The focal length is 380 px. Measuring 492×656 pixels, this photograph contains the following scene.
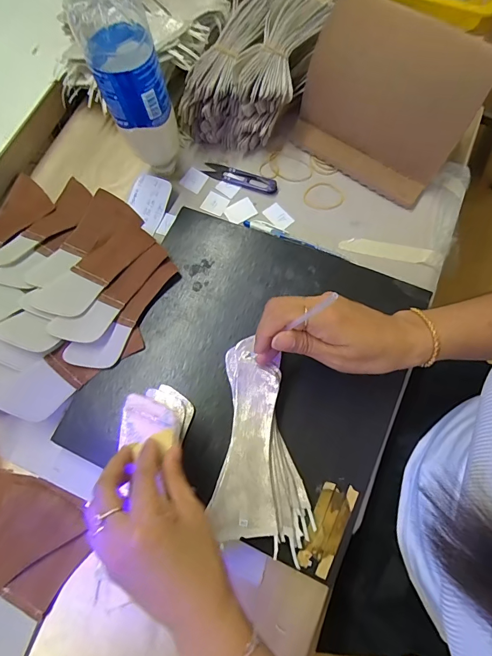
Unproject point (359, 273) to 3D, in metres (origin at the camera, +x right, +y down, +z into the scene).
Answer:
(0.127, -0.061, 0.421)

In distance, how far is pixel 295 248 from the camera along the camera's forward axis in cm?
43.2

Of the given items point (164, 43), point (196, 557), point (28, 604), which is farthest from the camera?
point (164, 43)

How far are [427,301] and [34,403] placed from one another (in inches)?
16.65

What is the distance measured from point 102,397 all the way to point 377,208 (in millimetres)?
389

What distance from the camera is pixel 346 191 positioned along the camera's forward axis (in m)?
0.47

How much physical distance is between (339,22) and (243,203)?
0.21 metres

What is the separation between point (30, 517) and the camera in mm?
380

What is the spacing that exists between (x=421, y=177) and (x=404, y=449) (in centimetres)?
31.9

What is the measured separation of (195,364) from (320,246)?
0.678 feet

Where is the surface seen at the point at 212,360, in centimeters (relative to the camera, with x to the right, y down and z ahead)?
(-3.5, 3.4, 40.0)

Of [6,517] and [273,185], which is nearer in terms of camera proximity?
[6,517]

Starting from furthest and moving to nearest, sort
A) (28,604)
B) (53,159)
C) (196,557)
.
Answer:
(53,159)
(28,604)
(196,557)

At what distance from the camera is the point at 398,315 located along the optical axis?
0.33m

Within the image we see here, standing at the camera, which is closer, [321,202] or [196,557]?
[196,557]

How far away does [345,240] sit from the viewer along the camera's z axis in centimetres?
45.5

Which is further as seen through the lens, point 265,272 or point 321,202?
point 321,202

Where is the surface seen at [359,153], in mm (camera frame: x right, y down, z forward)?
(143, -219, 474)

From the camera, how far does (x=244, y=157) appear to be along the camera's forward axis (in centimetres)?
49.4

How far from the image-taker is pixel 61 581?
36.5 cm

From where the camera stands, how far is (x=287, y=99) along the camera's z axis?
43.0 centimetres

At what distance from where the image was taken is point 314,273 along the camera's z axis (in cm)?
42.4

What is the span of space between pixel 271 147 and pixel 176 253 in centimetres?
20.1
